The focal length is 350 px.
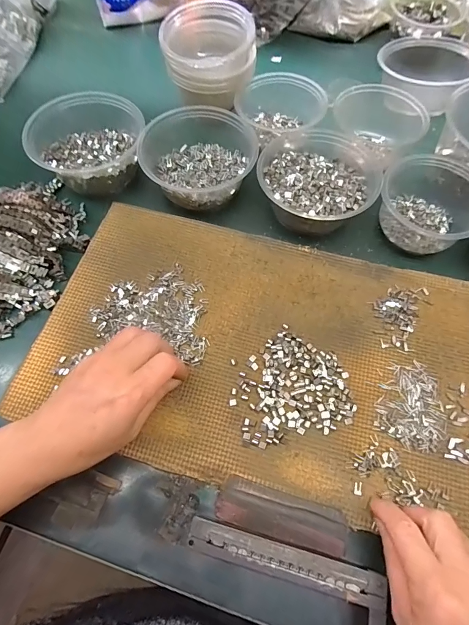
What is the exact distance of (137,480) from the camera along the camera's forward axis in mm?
304

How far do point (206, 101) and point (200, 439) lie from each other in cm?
44.2

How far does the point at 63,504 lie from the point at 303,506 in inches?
7.92

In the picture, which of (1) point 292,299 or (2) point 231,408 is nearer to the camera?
(2) point 231,408

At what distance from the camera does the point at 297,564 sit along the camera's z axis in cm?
25.8

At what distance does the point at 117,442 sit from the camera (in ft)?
0.864

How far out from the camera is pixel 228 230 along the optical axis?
1.365 ft

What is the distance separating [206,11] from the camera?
43.1 cm

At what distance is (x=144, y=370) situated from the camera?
27.4 cm

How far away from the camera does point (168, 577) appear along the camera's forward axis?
0.915 ft

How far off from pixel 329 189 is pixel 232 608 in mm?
398

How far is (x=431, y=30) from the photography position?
52.6 cm

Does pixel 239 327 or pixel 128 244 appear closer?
pixel 239 327

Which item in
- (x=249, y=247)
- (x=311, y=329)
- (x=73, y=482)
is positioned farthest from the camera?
(x=249, y=247)

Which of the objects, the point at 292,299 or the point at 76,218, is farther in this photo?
the point at 76,218

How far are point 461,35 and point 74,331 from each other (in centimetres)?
71.2

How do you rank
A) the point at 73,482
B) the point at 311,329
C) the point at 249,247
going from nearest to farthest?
the point at 73,482, the point at 311,329, the point at 249,247

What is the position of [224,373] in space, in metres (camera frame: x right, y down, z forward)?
(-0.010, 0.059, 0.340)

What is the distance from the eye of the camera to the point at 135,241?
0.407 meters

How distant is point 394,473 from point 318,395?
0.293 ft

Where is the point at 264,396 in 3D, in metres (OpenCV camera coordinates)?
(0.028, 0.079, 0.328)

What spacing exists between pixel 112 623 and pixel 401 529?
0.274 meters

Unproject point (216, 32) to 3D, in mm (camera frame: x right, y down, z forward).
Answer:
(-23, -359, 451)
